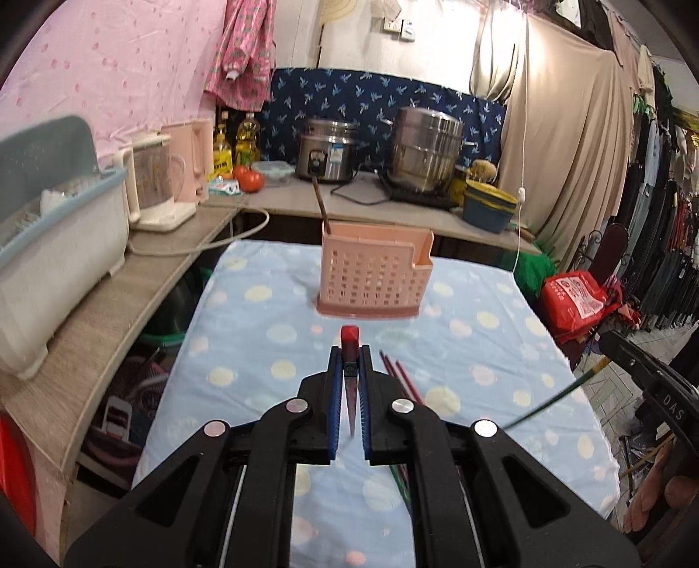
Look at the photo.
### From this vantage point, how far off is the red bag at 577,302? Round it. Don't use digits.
Thirty-four inches

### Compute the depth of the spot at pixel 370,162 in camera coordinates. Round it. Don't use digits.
Fifty inches

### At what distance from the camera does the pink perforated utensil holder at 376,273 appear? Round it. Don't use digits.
Seventeen inches

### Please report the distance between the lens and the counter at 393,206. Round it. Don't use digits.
Thirty-seven inches

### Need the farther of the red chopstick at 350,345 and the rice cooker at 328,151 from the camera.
The rice cooker

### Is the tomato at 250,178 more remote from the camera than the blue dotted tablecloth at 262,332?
Yes

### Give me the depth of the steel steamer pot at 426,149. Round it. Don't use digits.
Thirty-three inches

